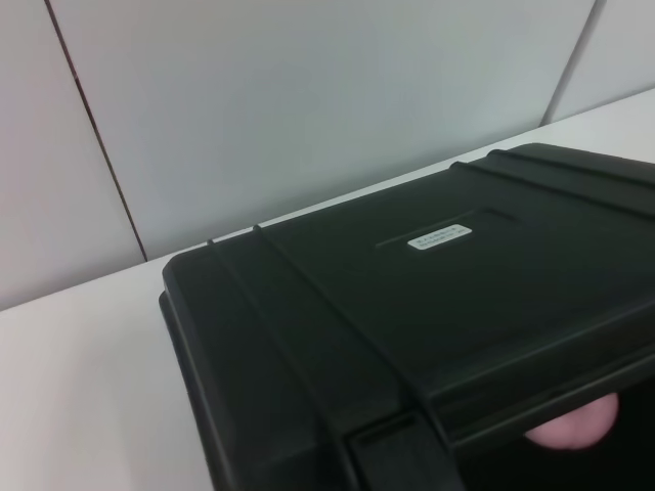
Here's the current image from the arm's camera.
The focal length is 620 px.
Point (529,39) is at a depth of 50.7 cm.
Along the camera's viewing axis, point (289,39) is 40.3 cm out.
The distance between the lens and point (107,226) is 46.1 cm.
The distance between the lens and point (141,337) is 45.3 cm.
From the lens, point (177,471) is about 38.6 cm away.
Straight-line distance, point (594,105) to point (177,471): 50.4 cm.
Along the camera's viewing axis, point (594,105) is 61.7 cm out.
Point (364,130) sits 49.8 cm from the camera.
